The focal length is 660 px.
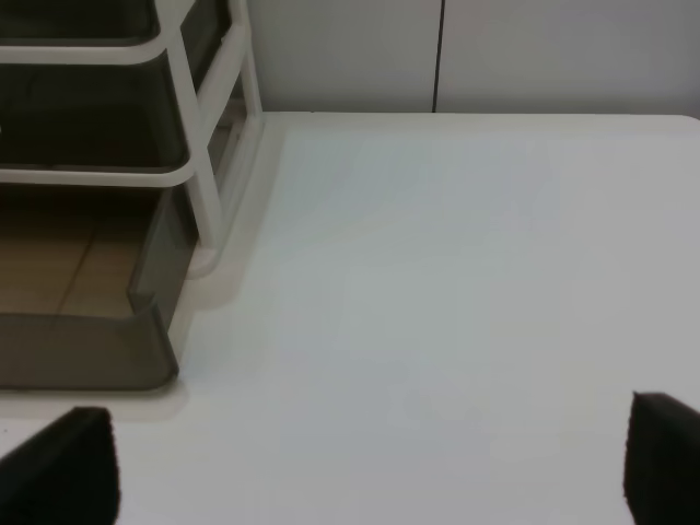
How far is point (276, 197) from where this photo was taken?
1.841 ft

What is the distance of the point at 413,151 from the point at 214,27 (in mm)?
199

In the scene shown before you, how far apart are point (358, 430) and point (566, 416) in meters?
0.131

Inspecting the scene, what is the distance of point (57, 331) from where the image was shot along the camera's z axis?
38.0cm

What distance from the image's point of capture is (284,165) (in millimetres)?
590

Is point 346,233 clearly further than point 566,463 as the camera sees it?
Yes

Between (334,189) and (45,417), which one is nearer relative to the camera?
(45,417)

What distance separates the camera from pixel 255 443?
405 mm

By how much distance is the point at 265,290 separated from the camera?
489 millimetres

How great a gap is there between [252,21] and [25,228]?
276 mm

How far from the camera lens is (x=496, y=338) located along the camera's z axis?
1.509 ft

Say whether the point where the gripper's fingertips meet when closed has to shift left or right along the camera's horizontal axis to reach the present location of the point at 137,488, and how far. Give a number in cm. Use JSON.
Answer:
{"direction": "left", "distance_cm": 12.6}

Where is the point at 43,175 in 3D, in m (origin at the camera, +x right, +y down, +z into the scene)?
(-0.202, -0.058, 0.440)

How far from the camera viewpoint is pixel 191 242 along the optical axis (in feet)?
1.648

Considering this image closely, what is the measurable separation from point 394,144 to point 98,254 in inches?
10.71

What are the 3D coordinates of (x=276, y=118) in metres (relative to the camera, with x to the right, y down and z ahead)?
(-0.073, -0.139, 0.640)

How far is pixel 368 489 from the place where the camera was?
15.21 inches

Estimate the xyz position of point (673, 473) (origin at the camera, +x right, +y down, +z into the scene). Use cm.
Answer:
(5.1, 3.3, 10.6)

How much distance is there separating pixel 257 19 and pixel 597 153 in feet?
1.102

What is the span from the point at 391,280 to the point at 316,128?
20.3 centimetres

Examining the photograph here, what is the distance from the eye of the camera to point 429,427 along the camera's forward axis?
413 millimetres

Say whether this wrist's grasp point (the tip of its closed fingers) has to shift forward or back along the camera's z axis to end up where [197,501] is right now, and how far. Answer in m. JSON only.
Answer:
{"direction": "forward", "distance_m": 0.261}

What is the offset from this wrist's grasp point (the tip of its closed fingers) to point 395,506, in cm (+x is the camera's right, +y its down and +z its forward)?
(2.2, 10.8, 25.9)

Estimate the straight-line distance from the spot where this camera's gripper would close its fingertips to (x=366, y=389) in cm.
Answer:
31.6

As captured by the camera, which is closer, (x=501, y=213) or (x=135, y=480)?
(x=135, y=480)
